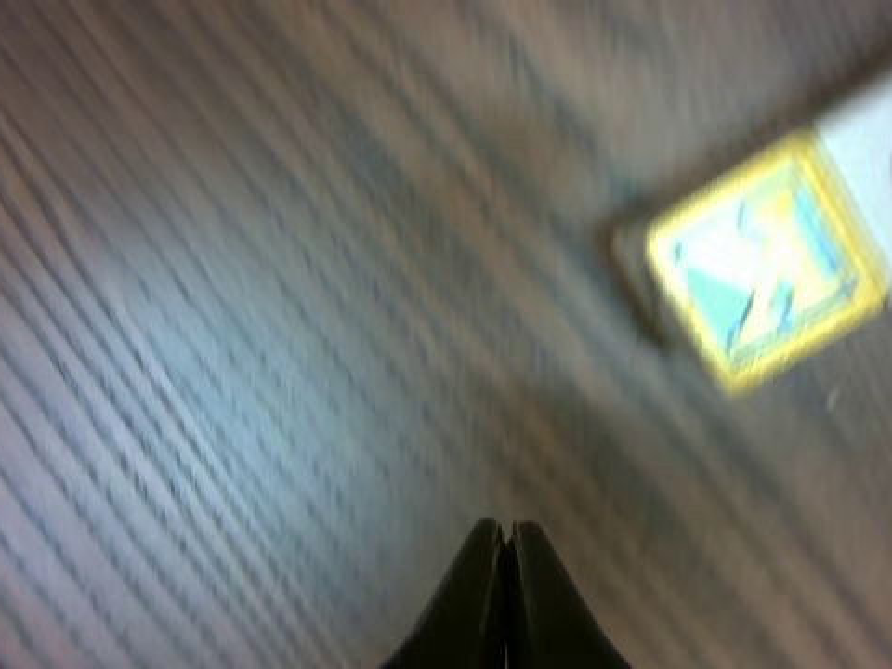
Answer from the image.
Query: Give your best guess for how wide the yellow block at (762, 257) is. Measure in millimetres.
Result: around 31 millimetres
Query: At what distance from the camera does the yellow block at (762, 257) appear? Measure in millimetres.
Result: around 94 millimetres
